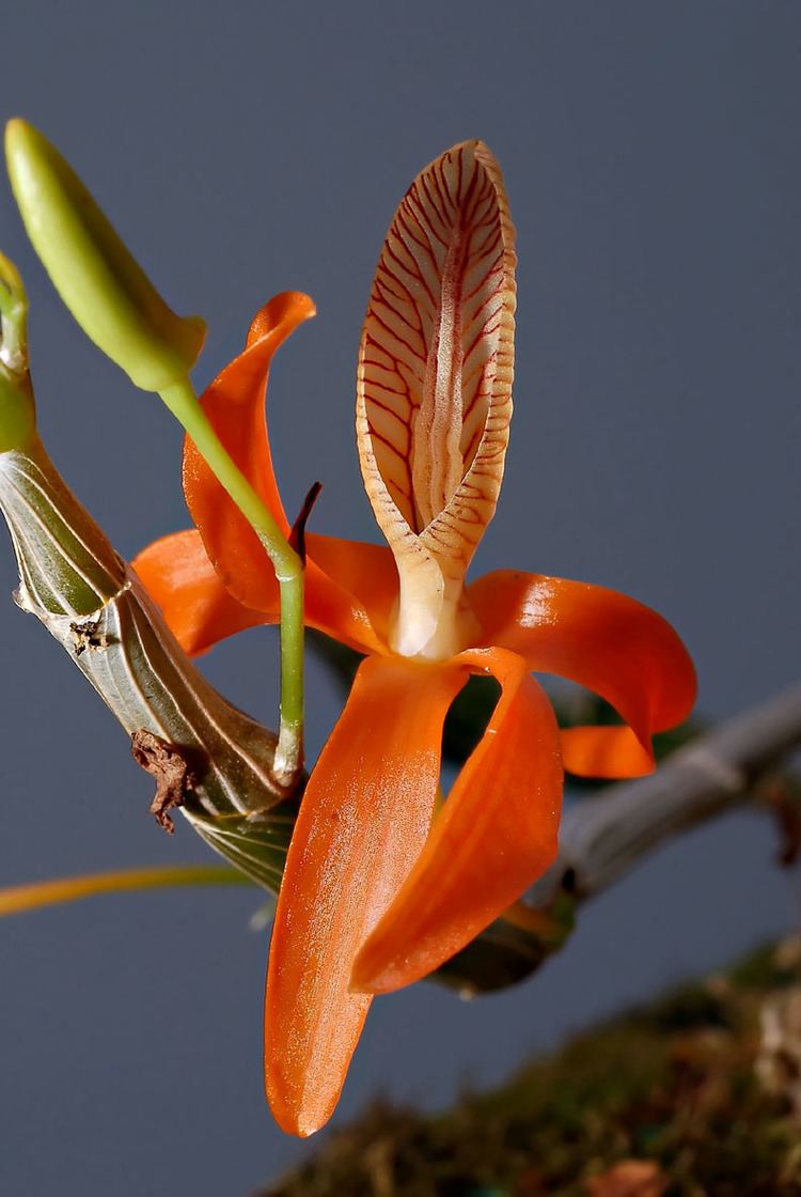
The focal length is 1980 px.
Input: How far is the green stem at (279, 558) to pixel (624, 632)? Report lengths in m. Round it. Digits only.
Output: 0.02
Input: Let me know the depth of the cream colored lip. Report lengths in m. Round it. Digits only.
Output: 0.10
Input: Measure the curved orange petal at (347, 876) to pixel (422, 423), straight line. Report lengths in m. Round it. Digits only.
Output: 0.02
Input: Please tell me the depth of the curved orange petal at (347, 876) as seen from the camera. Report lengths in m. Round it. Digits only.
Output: 0.09
